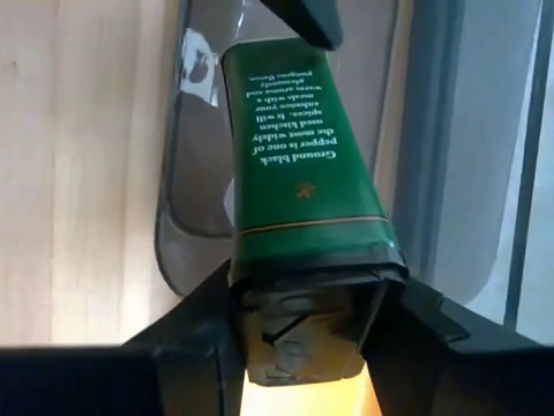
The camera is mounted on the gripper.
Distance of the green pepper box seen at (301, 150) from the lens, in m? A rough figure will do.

Roughly 0.08 meters.

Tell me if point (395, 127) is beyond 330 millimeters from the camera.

nope

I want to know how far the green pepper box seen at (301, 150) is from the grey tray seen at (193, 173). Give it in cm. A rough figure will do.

~12 centimeters

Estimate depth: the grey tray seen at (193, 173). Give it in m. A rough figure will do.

Approximately 0.19 meters.

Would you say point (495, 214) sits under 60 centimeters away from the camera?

yep

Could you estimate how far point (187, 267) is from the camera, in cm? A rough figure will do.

Roughly 20 centimeters.

